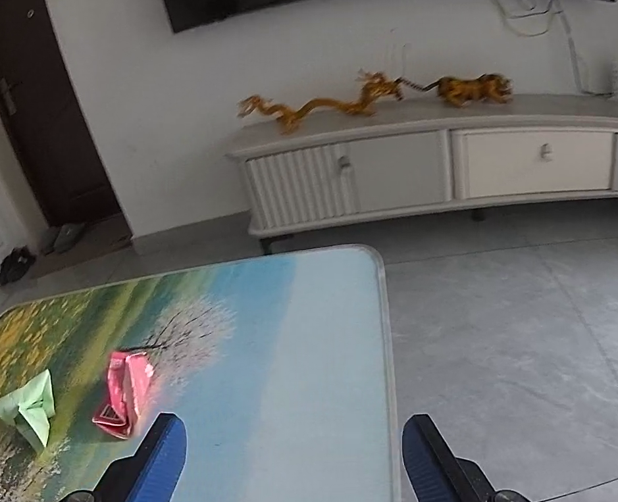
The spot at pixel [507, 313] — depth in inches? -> 36.6 inches
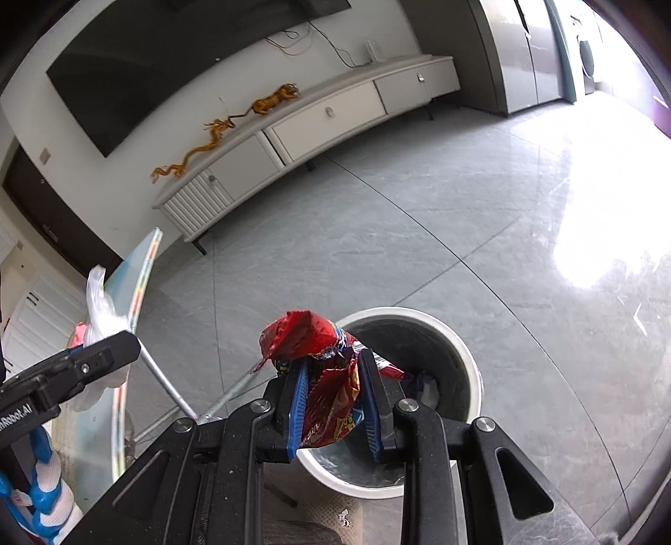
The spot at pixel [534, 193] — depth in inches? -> 25.3 inches
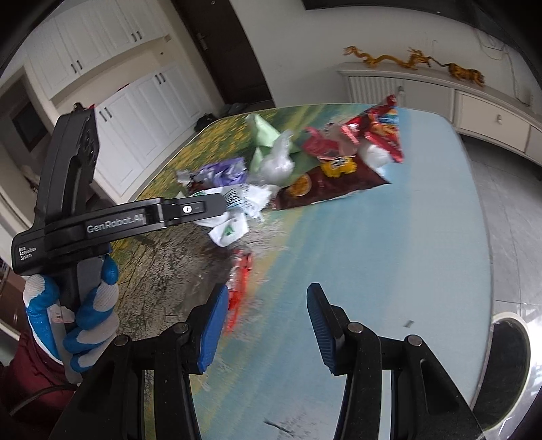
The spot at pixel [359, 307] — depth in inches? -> 5.2 inches
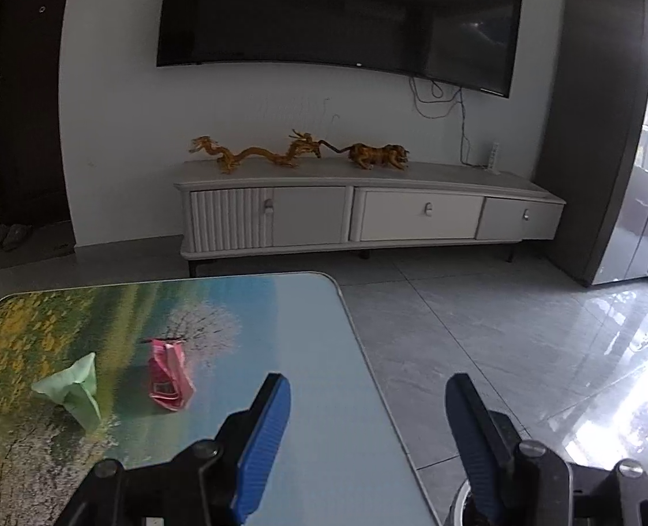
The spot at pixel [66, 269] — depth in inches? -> 53.0 inches
